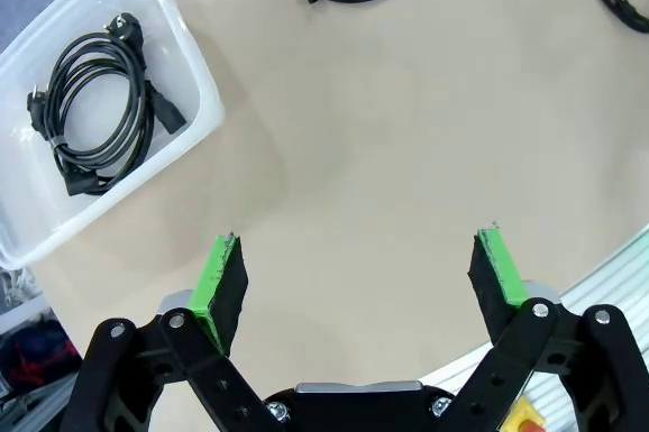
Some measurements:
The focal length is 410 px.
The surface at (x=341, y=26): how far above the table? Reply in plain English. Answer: Its height is 0.0 cm.
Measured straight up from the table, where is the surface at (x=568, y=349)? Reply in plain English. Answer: Its height is 35.1 cm.
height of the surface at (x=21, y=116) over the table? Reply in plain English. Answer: Its height is 2.9 cm.
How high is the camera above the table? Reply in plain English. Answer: The camera is at 43.8 cm.
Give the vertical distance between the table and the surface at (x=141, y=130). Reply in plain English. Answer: It's 3.7 cm up.
